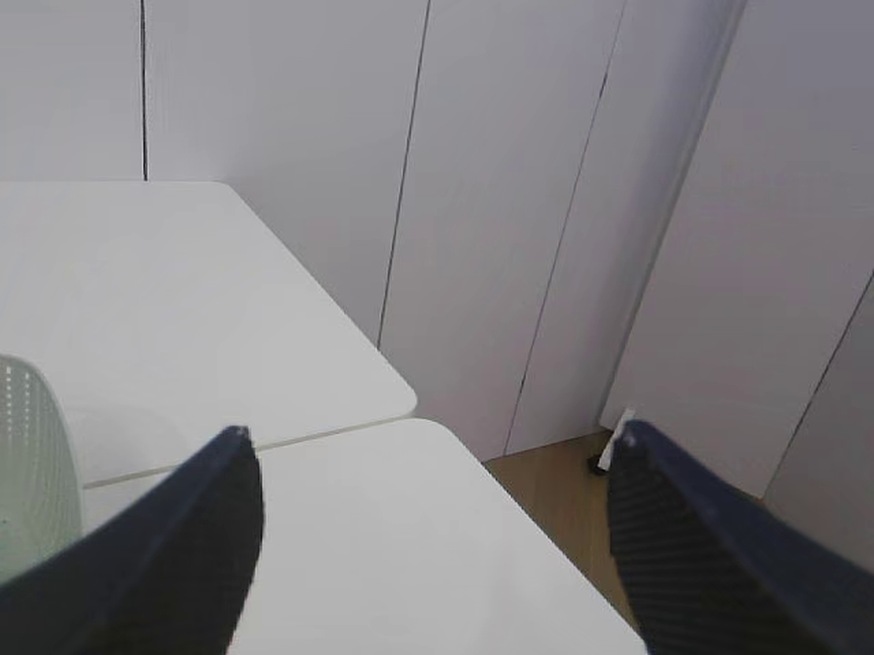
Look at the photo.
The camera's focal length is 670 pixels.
Measured left/right from the fingertips, the basket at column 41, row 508 sits 8.2 inches left.
Looking down the gripper's axis, the fingertips are behind the basket by 7.5 inches.
To aim directly at the basket, the end effector must shift, in its own camera frame, down.
